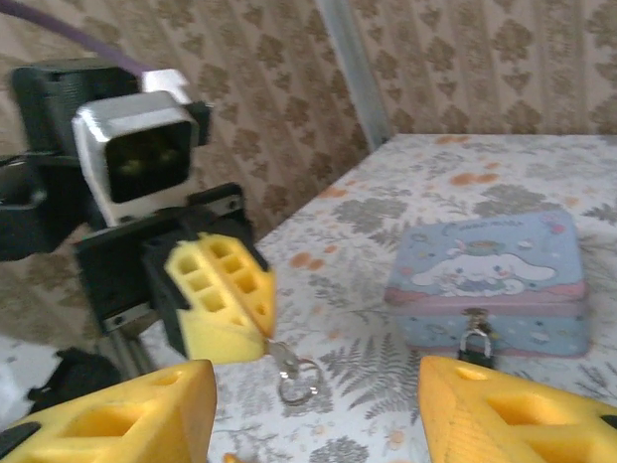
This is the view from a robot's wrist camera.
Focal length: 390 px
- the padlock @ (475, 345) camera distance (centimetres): 37
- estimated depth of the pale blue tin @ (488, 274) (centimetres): 36
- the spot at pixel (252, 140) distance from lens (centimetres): 81
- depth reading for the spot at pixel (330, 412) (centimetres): 40
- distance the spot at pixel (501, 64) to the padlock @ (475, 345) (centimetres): 53
